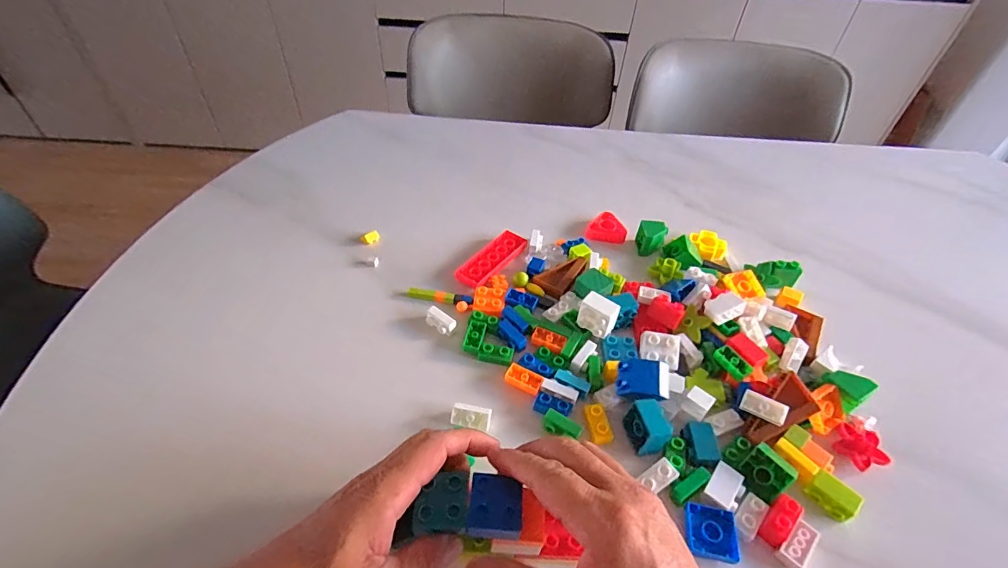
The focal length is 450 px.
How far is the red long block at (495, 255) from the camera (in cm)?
51.1
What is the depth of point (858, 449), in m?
0.36
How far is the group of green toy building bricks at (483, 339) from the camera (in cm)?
42.8
